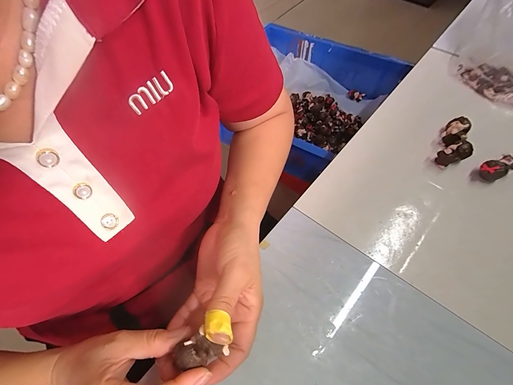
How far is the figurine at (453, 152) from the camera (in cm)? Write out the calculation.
Edges: (433, 161), (473, 147)
Physical size ≈ 5.3 cm
Size in pixels = √((473 − 433)² + (161 − 147)²) = 42 px
Focal length ≈ 260 px
Depth = focal length × physical size ÷ size in pixels = 260 × 5.3 ÷ 42 = 32.8 cm
